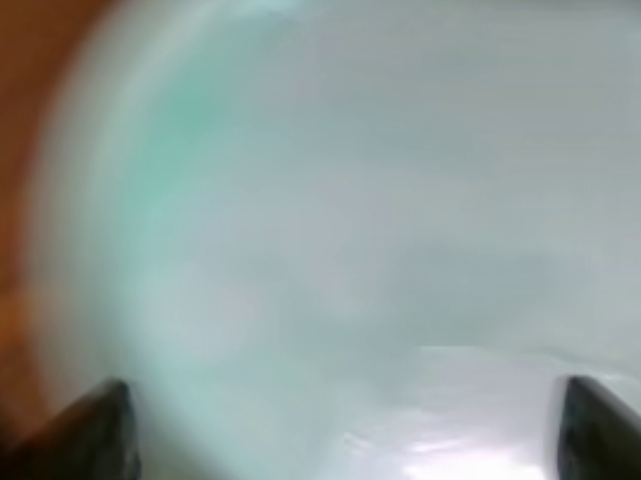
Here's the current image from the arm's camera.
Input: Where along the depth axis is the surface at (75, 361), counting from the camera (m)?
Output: 0.25 m.
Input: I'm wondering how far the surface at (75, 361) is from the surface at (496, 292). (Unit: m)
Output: 0.13 m.
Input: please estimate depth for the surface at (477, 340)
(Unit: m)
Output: 0.20 m.
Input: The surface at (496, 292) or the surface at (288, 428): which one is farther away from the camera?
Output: The surface at (288, 428).
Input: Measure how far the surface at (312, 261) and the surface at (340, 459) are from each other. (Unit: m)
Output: 0.06 m.
